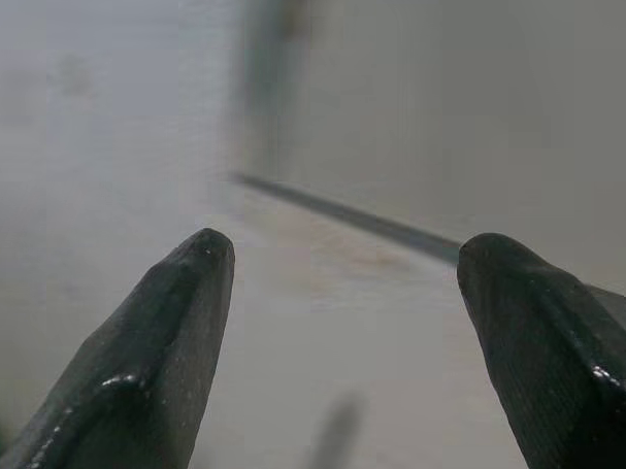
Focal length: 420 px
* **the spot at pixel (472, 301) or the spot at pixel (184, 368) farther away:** spot at pixel (472, 301)
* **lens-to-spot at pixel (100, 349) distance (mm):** 59
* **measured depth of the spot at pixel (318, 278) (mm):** 226
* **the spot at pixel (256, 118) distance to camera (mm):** 216
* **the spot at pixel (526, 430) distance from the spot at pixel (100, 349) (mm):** 71
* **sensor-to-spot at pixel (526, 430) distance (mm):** 73
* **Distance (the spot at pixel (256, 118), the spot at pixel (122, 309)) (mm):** 166
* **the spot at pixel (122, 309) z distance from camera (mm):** 66
